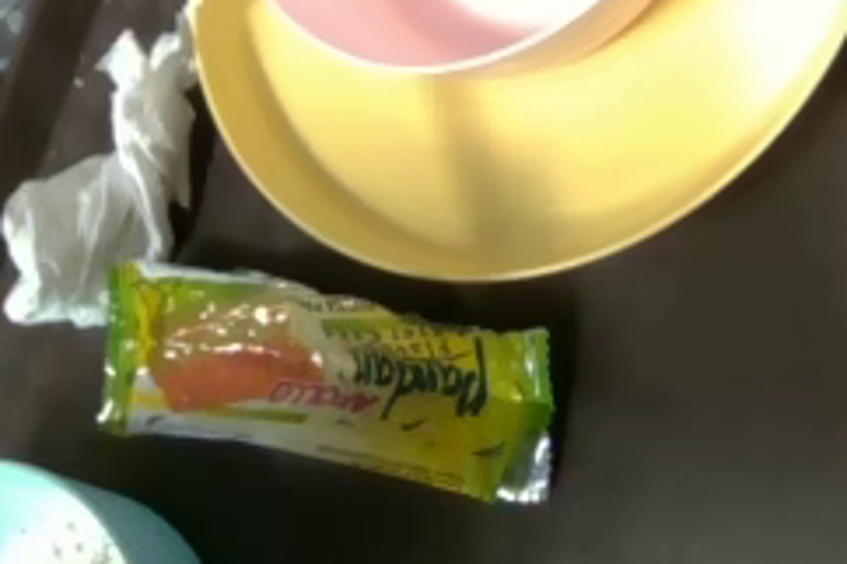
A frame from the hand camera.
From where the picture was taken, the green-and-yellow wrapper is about 31cm away.
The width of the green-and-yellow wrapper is 4cm.
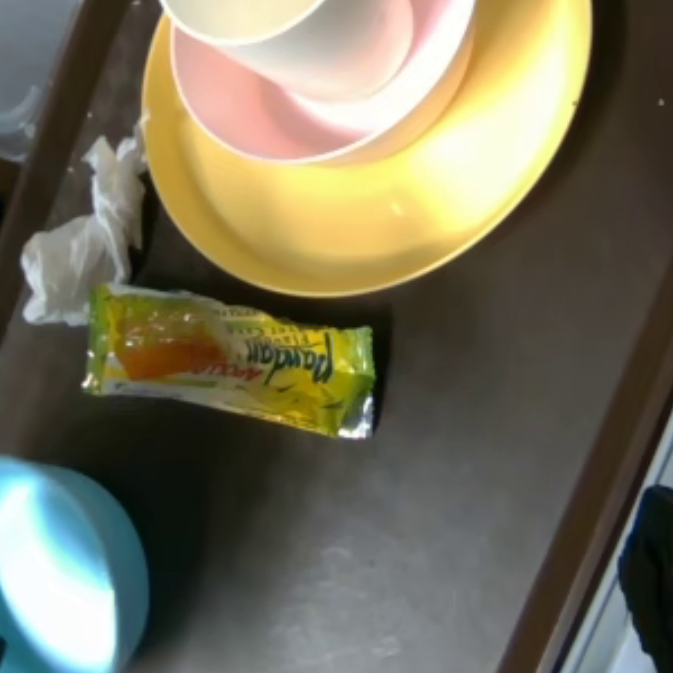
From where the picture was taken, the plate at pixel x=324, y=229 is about 30cm away.
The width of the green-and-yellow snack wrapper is 4cm.
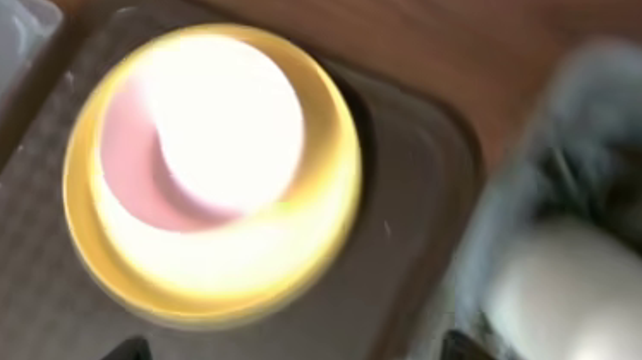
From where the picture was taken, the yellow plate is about 34cm away.
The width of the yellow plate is 19cm.
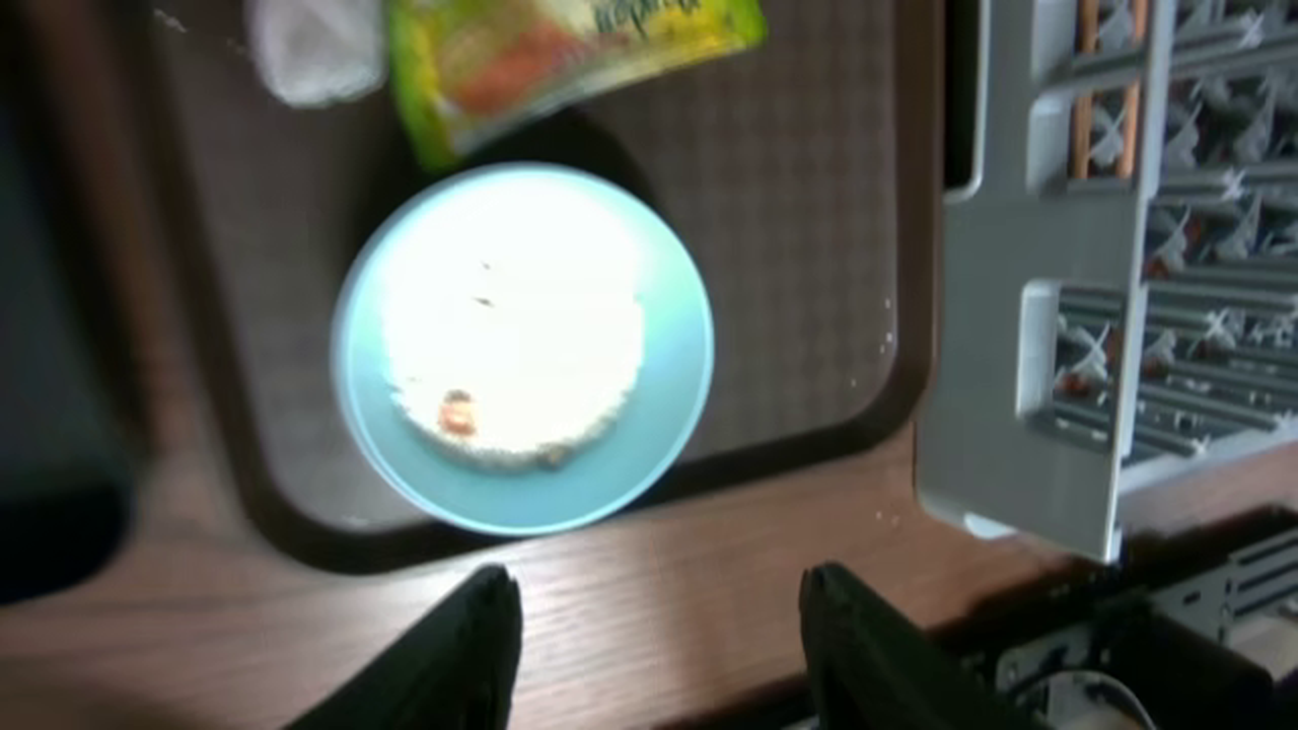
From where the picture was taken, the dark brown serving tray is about 28cm away.
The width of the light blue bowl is 12cm.
